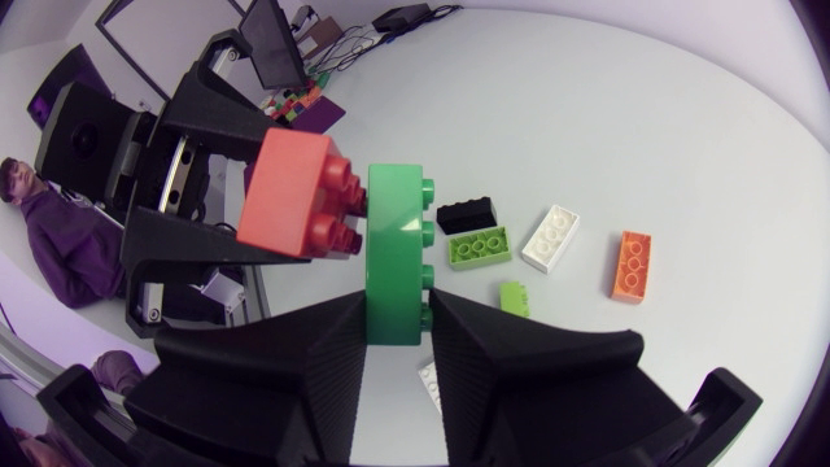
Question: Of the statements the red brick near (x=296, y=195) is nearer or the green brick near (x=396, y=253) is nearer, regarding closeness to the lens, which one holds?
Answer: The red brick is nearer

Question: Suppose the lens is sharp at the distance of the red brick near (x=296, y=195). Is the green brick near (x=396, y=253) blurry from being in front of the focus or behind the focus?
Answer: Behind the focus

